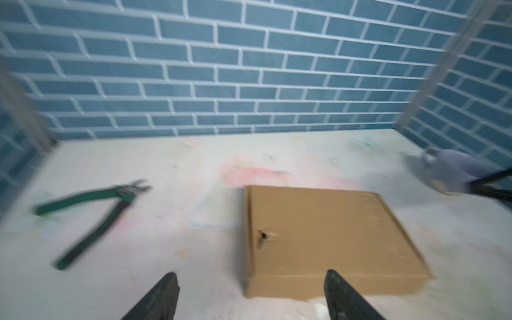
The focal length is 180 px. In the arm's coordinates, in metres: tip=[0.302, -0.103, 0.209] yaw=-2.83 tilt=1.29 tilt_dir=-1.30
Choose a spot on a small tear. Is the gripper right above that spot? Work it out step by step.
Small tear: pixel (263, 235)
Where the gripper would land: below the image
Error right in the image ≈ 0.044 m
Error up in the image ≈ 0.110 m
Image right, in the arm's axes = (cos(yaw), sin(yaw)) = (cos(-2.83), sin(-2.83)) = (-0.952, -0.307)
Image up, in the arm's axes = (-sin(yaw), cos(yaw)) = (0.307, -0.952)
Move = error right × image right + error up × image up = 0.044 × (-0.952, -0.307) + 0.110 × (0.307, -0.952) = (-0.008, -0.118) m
New position = tip + move = (0.302, -0.103) + (-0.008, -0.118) = (0.294, -0.221) m
Distance to move = √((-0.008)² + (-0.118)²) = 0.118 m
Lined up (within 0.02 m)? 0.118 ≥ 0.02, so no
